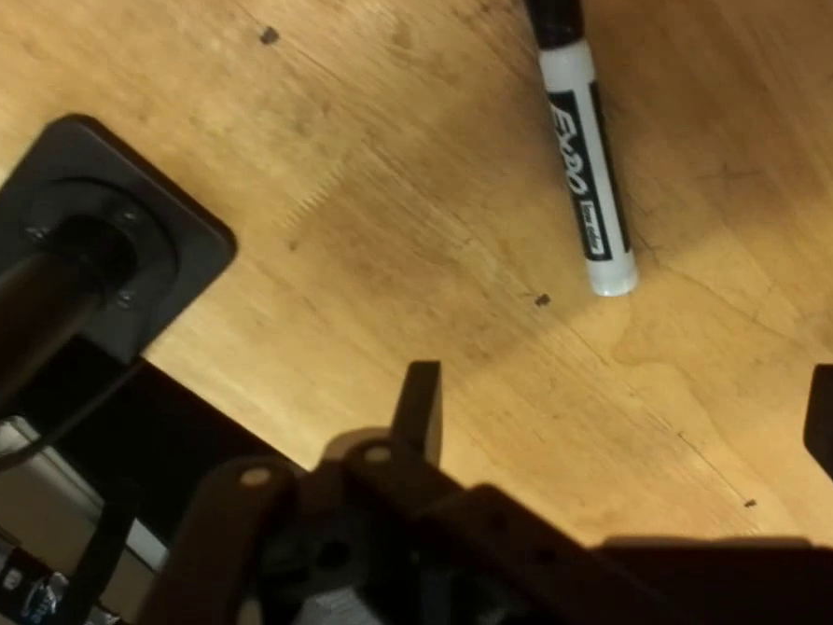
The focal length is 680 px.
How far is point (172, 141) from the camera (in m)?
0.248
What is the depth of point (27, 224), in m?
0.253
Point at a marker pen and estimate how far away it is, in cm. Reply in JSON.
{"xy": [584, 159], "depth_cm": 23.0}
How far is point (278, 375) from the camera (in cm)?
30.3
